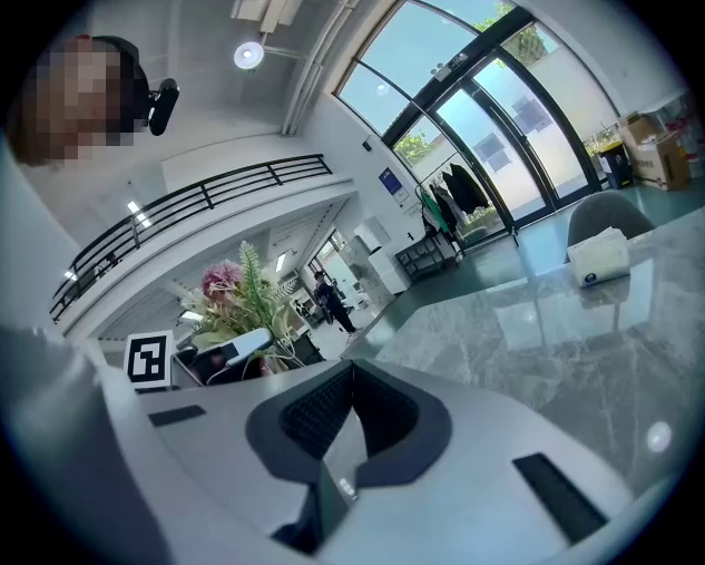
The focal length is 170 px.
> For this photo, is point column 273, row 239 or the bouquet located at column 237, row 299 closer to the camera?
the bouquet located at column 237, row 299
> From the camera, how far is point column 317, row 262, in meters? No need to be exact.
approximately 6.9 metres
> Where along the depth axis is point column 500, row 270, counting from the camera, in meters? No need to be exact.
approximately 1.6 metres
